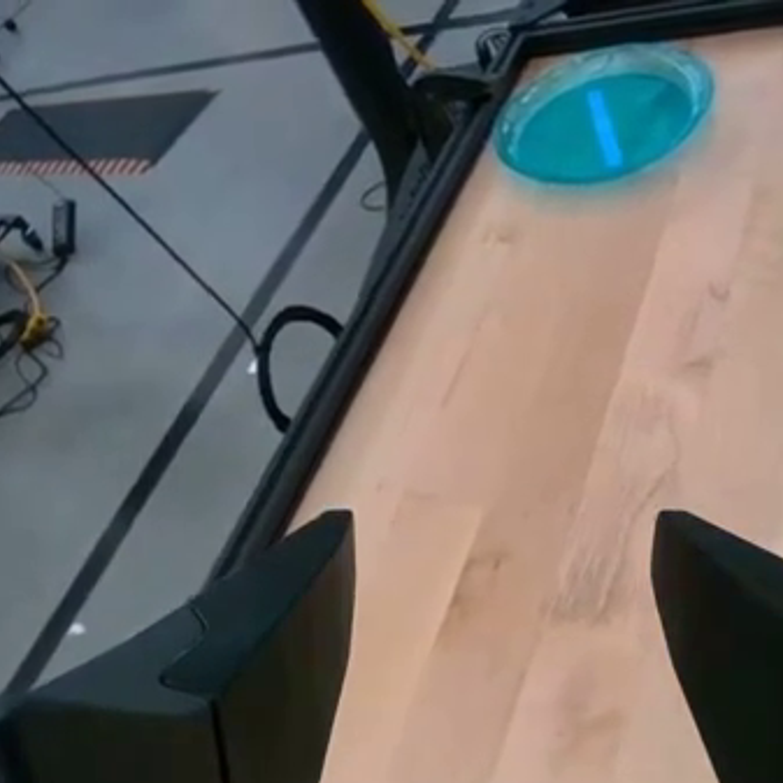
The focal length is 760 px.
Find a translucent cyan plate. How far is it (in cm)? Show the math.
Pixel: (614, 105)
Edges: (495, 143), (711, 89)
Size in pixels = sqrt((711 - 495)^2 + (143 - 89)^2) = 223 px
True size: about 15.5 cm
Depth = focal length * true size / size in pixels = 760 * 15.5 / 223 = 52.8 cm
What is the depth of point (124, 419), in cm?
199.6
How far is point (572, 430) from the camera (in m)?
0.402
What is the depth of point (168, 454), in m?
1.849
